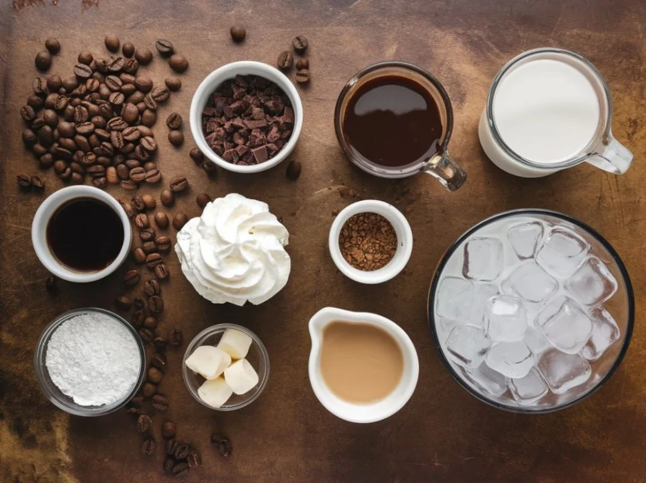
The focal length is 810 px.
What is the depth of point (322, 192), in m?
0.53
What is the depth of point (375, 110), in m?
0.51
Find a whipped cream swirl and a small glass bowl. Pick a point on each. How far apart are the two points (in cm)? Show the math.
Whipped cream swirl: pixel (234, 251), depth ≈ 48.5 cm
Small glass bowl: pixel (57, 392), depth ≈ 51.4 cm
Difference across the image ≈ 14.8 cm
Depth difference = 51.4 - 48.5 = 2.9 cm
Straight-line distance = √(difference across the image² + depth difference²) = √(14.8² + 2.9²) = 15.1 cm
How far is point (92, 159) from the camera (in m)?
0.52
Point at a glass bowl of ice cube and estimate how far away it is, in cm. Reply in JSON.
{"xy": [531, 310], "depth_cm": 50.3}
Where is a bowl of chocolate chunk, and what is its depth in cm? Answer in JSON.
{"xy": [246, 116], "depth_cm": 51.0}
